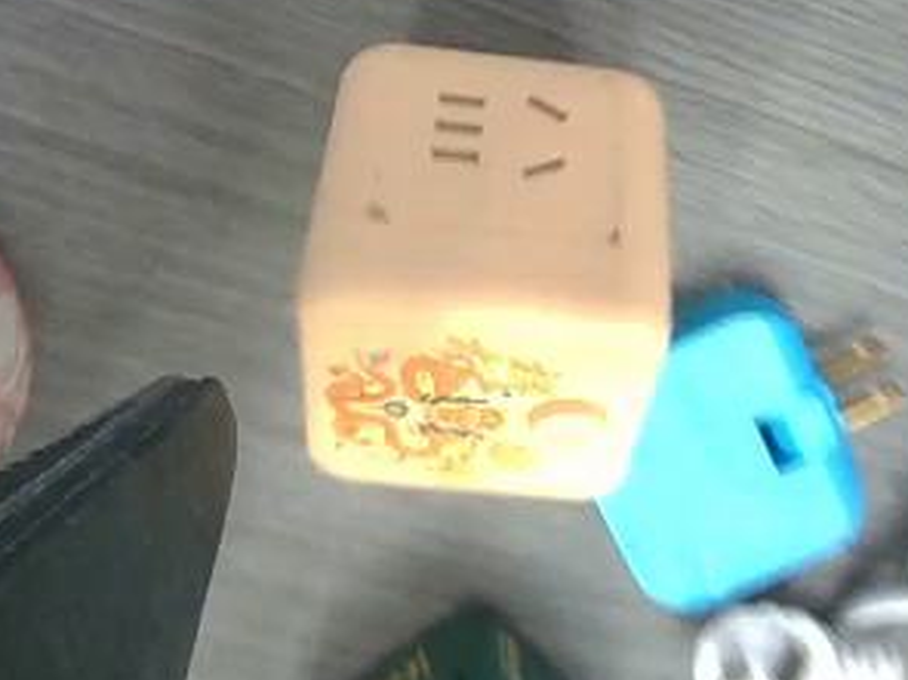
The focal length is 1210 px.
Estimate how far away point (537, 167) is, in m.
0.189
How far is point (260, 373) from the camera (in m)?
0.263
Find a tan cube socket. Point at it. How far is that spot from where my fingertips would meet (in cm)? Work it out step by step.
Where the fingertips would meet: at (582, 404), depth ≈ 14.9 cm
Tan cube socket: at (487, 272), depth ≈ 17.6 cm
Forward = object depth - fingertip depth = 17.6 - 14.9 = 2.7 cm
Right of the fingertips ≈ -1.4 cm
Down from the fingertips ≈ -1.6 cm
Total distance = sqrt(forward^2 + right^2 + down^2) = sqrt(2.7^2 + (-1.4)^2 + (-1.6)^2) = 3.4 cm
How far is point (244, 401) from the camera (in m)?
0.264
